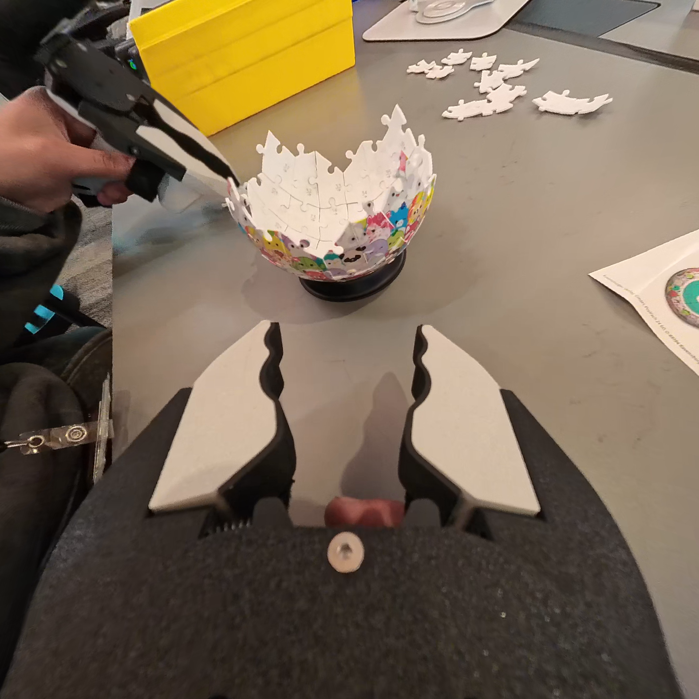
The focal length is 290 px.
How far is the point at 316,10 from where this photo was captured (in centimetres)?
37.6

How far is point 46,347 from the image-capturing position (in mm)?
312

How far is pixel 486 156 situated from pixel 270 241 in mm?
239

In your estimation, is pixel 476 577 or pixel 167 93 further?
pixel 167 93

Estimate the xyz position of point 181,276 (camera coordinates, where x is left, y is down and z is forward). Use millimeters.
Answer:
(161, -70, 282)

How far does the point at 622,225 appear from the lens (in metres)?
0.21

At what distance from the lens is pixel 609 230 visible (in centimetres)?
20.6

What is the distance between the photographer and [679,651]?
0.355 feet

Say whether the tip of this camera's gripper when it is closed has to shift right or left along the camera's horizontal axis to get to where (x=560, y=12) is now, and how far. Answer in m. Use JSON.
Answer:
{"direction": "right", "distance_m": 0.278}

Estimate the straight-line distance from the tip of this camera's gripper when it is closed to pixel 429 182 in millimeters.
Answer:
93

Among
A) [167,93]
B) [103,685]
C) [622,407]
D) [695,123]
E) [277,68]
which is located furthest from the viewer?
[277,68]

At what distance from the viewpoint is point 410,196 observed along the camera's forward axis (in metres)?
0.15

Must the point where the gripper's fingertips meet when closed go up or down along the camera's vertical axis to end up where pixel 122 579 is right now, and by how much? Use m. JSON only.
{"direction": "down", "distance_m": 0.049}

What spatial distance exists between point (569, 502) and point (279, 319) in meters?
0.20

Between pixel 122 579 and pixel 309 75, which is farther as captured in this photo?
pixel 309 75

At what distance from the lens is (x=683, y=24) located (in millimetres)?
312

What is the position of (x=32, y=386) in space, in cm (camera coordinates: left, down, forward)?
(26.0, 3.1, 24.1)

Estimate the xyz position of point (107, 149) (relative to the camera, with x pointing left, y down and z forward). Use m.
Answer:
(0.211, -0.175, 0.256)

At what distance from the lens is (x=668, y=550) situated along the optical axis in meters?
0.12

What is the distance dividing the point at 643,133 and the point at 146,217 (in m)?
0.50

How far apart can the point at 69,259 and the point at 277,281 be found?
210.7cm

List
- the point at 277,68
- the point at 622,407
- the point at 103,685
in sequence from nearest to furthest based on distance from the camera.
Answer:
the point at 103,685, the point at 622,407, the point at 277,68

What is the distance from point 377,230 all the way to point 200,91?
1.370 ft

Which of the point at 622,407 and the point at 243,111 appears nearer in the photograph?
the point at 622,407

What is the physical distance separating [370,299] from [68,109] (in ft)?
0.88

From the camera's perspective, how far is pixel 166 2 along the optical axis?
3.049ft

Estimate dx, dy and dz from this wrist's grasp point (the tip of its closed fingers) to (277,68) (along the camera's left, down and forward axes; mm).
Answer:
(98, -376, 260)
